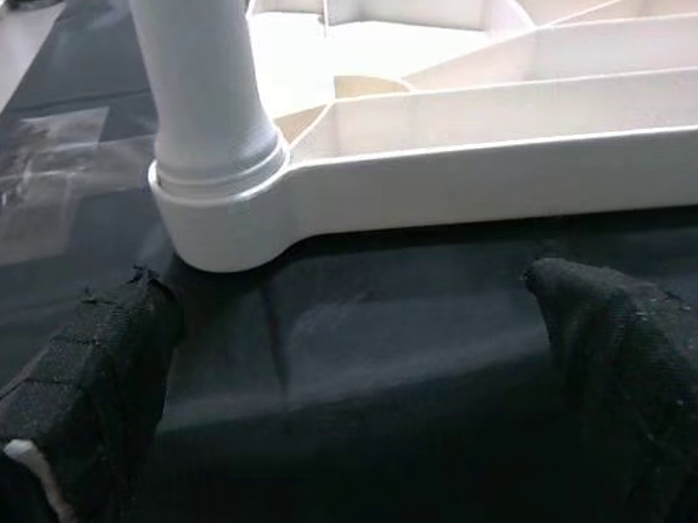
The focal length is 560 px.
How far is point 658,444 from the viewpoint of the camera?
7.2cm

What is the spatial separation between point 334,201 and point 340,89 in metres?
0.07

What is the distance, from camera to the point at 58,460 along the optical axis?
6.2 centimetres

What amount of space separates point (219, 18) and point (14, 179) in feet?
0.61

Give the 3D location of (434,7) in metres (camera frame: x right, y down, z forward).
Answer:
(0.064, -0.188, 0.413)

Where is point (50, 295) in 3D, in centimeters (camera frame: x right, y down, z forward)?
(-12.0, 1.4, 22.2)

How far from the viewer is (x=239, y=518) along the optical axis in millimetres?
200

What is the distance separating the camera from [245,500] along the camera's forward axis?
0.20 meters

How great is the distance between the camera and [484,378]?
0.633 feet

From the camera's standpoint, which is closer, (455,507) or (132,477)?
(132,477)

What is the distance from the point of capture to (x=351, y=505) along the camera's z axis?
0.680ft

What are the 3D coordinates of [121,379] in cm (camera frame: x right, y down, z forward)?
(-3.1, 1.6, 7.6)

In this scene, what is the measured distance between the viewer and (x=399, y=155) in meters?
0.21

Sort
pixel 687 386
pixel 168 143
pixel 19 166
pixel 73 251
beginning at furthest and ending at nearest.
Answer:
pixel 19 166 → pixel 73 251 → pixel 168 143 → pixel 687 386

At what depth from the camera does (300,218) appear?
225 mm

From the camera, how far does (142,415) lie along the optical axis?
3.33 inches

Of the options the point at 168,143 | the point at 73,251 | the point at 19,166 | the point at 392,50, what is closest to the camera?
the point at 168,143

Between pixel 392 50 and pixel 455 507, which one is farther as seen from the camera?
pixel 392 50

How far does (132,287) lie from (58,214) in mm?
206

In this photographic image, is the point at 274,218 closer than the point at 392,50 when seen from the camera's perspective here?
Yes

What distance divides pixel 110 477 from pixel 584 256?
7.61 inches
